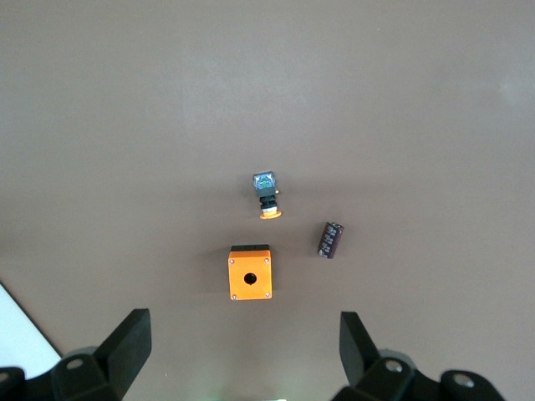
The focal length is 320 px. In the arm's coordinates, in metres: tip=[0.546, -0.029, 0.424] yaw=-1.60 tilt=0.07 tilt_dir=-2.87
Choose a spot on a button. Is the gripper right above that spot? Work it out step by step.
Button: at (267, 195)
Spot straight below the gripper: (256, 192)
Error right in the image ≈ 0.019 m
Error up in the image ≈ -0.002 m
Image right, in the arm's axes = (cos(yaw), sin(yaw)) = (cos(-1.60), sin(-1.60)) = (-0.029, -1.000)
Image up, in the arm's axes = (-sin(yaw), cos(yaw)) = (1.000, -0.029)
Move = error right · image right + error up · image up = 0.019 · (-0.029, -1.000) + (-0.002) · (1.000, -0.029) = (-0.003, -0.019) m
Goal = tip + move = (0.546, -0.029) + (-0.003, -0.019) = (0.543, -0.048) m
Length of the move = √((-0.003)² + (-0.019)²) = 0.019 m
Lined up (within 0.02 m)? 0.019 < 0.02, so yes
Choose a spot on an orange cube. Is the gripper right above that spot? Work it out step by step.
Orange cube: at (251, 273)
Spot straight below the gripper: (256, 192)
Error right in the image ≈ -0.011 m
Error up in the image ≈ -0.135 m
Image right, in the arm's axes = (cos(yaw), sin(yaw)) = (cos(-1.60), sin(-1.60)) = (-0.029, -1.000)
Image up, in the arm's axes = (-sin(yaw), cos(yaw)) = (1.000, -0.029)
Move = error right · image right + error up · image up = -0.011 · (-0.029, -1.000) + (-0.135) · (1.000, -0.029) = (-0.135, 0.015) m
Goal = tip + move = (0.546, -0.029) + (-0.135, 0.015) = (0.411, -0.014) m
Length of the move = √((-0.135)² + 0.015²) = 0.136 m
Lined up (within 0.02 m)? 0.136 ≥ 0.02, so no
